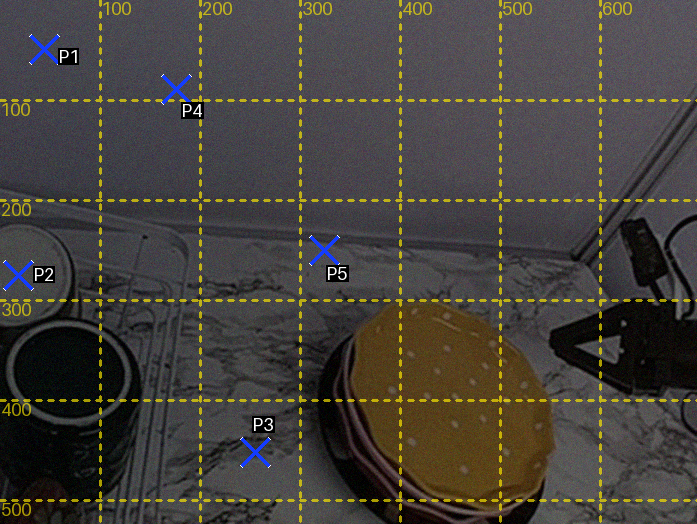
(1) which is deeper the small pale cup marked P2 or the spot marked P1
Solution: the spot marked P1
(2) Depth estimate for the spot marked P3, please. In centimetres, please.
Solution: 44.2 centimetres
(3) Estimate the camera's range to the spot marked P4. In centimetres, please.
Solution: 49.5 centimetres
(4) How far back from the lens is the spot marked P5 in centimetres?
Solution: 64.9 centimetres
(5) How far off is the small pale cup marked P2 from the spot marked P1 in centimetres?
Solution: 20.9 centimetres
